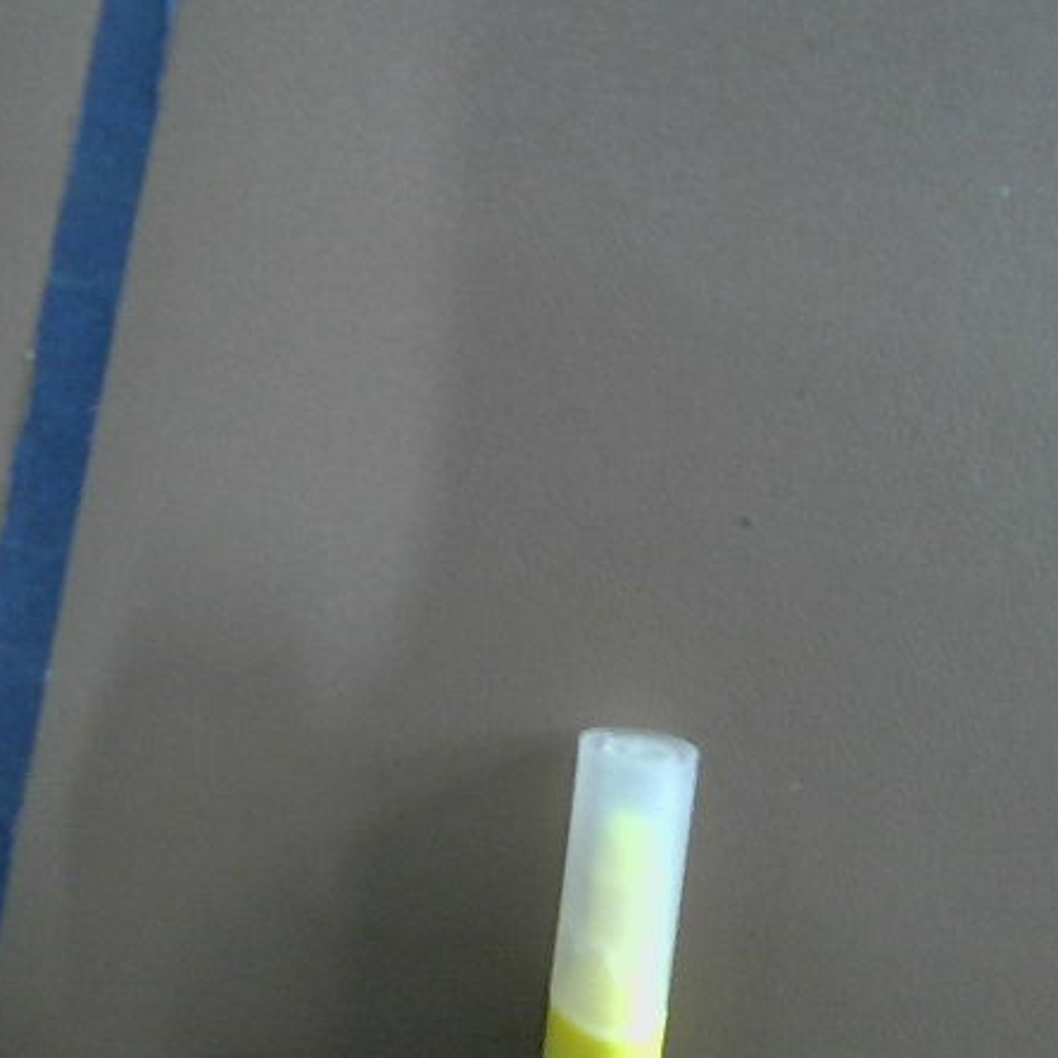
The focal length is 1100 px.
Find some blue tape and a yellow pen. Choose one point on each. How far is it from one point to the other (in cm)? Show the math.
Blue tape: pixel (105, 179), depth ≈ 14.6 cm
Yellow pen: pixel (633, 778), depth ≈ 14.3 cm
Difference across the image ≈ 10.5 cm
Depth difference = 14.6 - 14.3 = 0.3 cm
Total distance = √(difference across the image² + depth difference²) = √(10.5² + 0.3²) = 10.5 cm
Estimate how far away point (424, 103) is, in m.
0.146
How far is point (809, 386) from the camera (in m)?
0.149
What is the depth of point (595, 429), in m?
0.149
